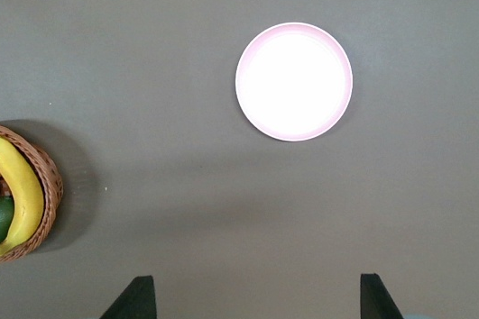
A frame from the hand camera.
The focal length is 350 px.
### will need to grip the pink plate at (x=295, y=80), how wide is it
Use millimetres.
Around 197 millimetres across.

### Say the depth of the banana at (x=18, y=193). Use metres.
Close to 0.570 metres.

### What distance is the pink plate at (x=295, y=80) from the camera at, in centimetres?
About 59.6 centimetres.

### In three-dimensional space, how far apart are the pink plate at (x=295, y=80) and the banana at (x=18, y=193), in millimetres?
Around 496 millimetres.

